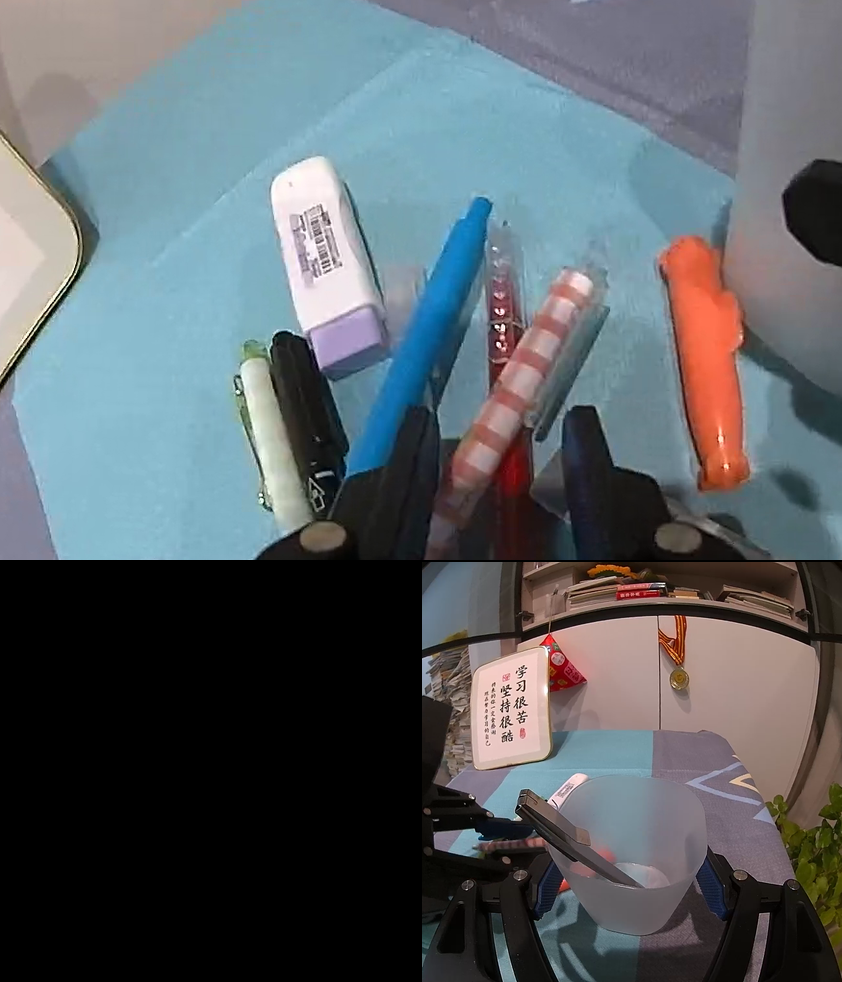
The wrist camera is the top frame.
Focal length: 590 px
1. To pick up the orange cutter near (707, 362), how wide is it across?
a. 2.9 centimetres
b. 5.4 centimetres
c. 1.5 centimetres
c. 1.5 centimetres
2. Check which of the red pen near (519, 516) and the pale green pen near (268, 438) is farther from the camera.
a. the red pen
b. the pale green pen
b. the pale green pen
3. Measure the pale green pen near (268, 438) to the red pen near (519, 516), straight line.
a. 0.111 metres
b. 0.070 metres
b. 0.070 metres
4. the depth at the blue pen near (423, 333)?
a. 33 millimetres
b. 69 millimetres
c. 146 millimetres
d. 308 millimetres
c. 146 millimetres
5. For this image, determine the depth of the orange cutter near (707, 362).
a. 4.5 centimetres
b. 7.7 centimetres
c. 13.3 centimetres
c. 13.3 centimetres
